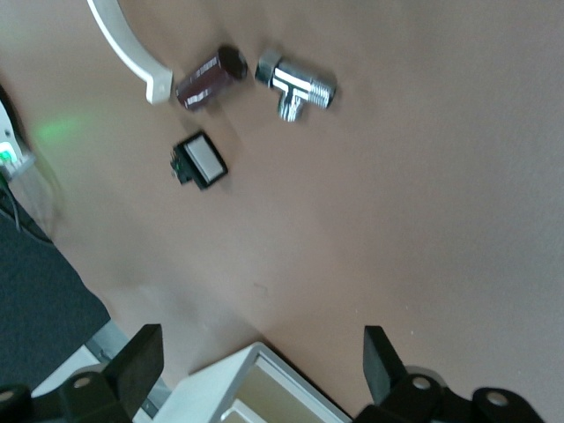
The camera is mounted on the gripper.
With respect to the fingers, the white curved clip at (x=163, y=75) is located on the left.
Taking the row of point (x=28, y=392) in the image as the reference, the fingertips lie above it.
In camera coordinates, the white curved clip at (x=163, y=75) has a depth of 304 millimeters.
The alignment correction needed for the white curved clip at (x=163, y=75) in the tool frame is 99 millimeters to the left and 175 millimeters up.
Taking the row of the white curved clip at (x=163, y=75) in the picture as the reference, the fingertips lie below it.
